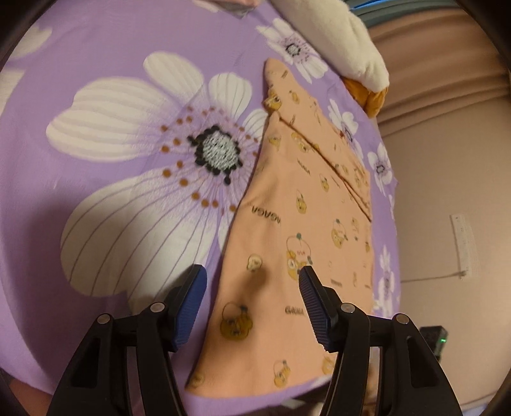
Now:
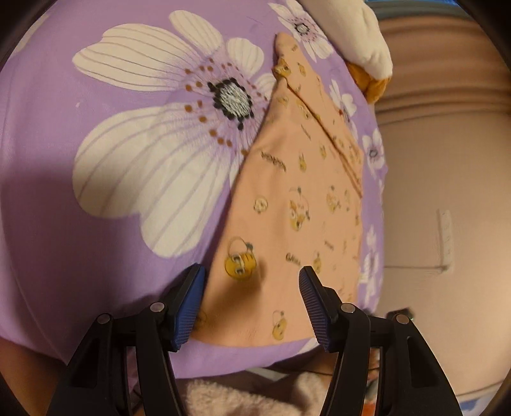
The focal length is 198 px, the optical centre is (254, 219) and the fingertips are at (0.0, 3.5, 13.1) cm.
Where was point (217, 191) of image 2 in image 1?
[205, 258]
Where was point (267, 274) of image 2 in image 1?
[266, 329]
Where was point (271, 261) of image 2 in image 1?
[269, 316]
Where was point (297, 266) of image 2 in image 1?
[300, 315]
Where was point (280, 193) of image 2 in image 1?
[275, 246]
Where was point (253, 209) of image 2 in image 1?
[246, 269]
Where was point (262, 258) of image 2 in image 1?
[259, 316]
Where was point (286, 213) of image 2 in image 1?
[284, 265]
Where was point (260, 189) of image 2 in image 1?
[252, 248]
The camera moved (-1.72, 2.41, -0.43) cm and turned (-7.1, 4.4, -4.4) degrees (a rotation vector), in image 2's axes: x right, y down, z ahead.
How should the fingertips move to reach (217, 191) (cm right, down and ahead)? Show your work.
Same point in image 1: (205, 258)
Lens distortion: small
Corrected for the turn = (205, 258) rotated by (7.1, -4.4, 4.4) degrees = (187, 229)
Shift in y = 229 − 191 = 38 px
Pixels from centre = 229 − 219 = 10 px
Depth = (focal length × move down − pixels from centre × move ahead) ÷ shift = (198 × 2.41 − 10 × (-0.43)) ÷ 38 = (477.18 − (-4.3)) ÷ 38 = 481.48 ÷ 38 = 12.7 cm
Right of the camera = (x − centre x) × depth ÷ focal length = (217 − 254) × 12.7 ÷ 198 = -2.4 cm
Down from the camera = (y − centre y) × depth ÷ focal length = (191 − 219) × 12.7 ÷ 198 = -1.8 cm
Offset = (right, down, depth) − fingertips = (-2.4, -1.8, 12.7) − (0.0, 3.5, 13.1) = (-2.4, -5.3, -0.4) cm
If I closed now, would that point be between the fingertips? no
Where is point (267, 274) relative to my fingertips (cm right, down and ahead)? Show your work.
Same point in image 1: (266, 329)
Lens distortion: too large to triangulate
Estimated depth ≈ 13.5 cm
Right of the camera ≈ 0.9 cm
Down from the camera ≈ 3.9 cm
Offset = (right, down, depth) − fingertips = (0.9, 3.9, 13.5) − (0.0, 3.5, 13.1) = (0.9, 0.4, 0.4) cm
If I closed now, would that point be between the fingertips? yes
